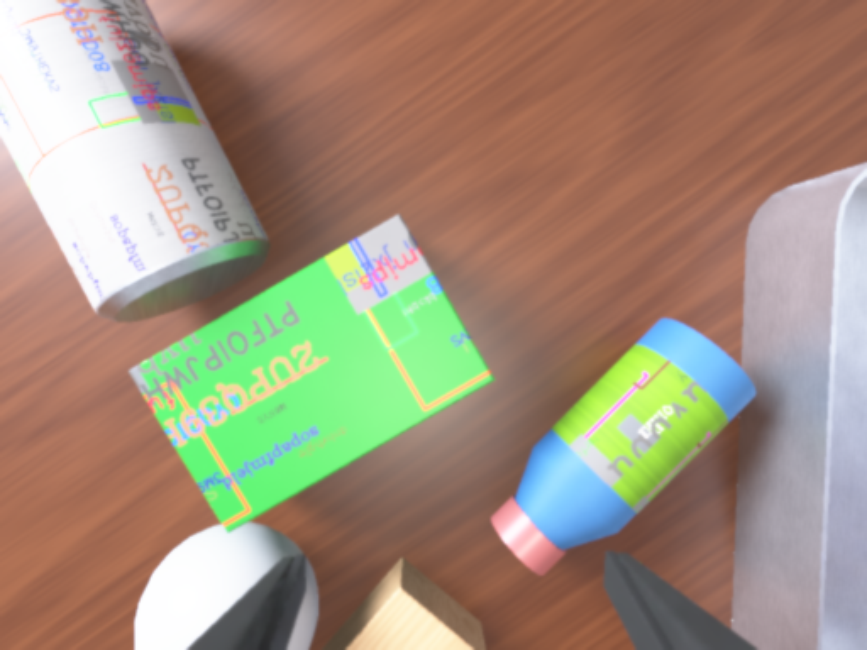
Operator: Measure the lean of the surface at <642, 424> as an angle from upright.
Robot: 68°
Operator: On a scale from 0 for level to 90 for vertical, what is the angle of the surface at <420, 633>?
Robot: 0°
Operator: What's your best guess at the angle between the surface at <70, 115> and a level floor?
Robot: 4°
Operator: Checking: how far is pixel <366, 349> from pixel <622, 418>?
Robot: 4 inches
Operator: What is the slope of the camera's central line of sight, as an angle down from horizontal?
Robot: 87°
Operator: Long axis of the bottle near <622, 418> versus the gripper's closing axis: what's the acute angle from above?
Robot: 45°
